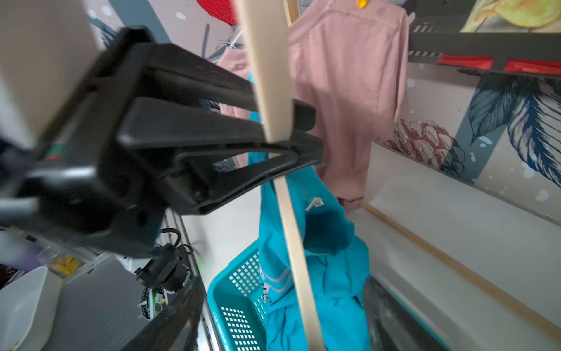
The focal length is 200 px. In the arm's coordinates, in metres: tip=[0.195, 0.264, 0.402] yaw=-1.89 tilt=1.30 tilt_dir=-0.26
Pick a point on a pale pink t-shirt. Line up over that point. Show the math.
Pale pink t-shirt: pixel (347, 43)
Where the gripper would land: below the picture
Error right in the picture ~ 0.123 m
Error up in the picture ~ 0.397 m
Picture right, in the arm's axes = (cos(yaw), sin(yaw)) = (cos(-1.89), sin(-1.89)) = (-0.314, -0.949)
Picture up, in the arm's axes = (-sin(yaw), cos(yaw)) = (0.949, -0.314)
Move = error right * picture right + error up * picture up = 0.123 * (-0.314, -0.949) + 0.397 * (0.949, -0.314) = (0.338, -0.241) m
Goal = tip + move = (0.195, 0.264) + (0.338, -0.241) = (0.533, 0.023) m
Distance to move = sqrt(0.338**2 + (-0.241)**2) = 0.415 m
Lined up to begin with (within 0.02 m)? 0.415 >= 0.02, so no
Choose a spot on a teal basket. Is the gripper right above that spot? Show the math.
Teal basket: pixel (236, 305)
Where the gripper would land: below the picture
Error right in the picture ~ -0.175 m
Error up in the picture ~ 0.101 m
Picture right, in the arm's axes = (cos(yaw), sin(yaw)) = (cos(-1.89), sin(-1.89)) = (-0.314, -0.949)
Picture up, in the arm's axes = (-sin(yaw), cos(yaw)) = (0.949, -0.314)
Move = error right * picture right + error up * picture up = -0.175 * (-0.314, -0.949) + 0.101 * (0.949, -0.314) = (0.151, 0.134) m
Goal = tip + move = (0.195, 0.264) + (0.151, 0.134) = (0.346, 0.398) m
Distance to move = sqrt(0.151**2 + 0.134**2) = 0.202 m
Lined up (within 0.02 m)? 0.202 >= 0.02, so no
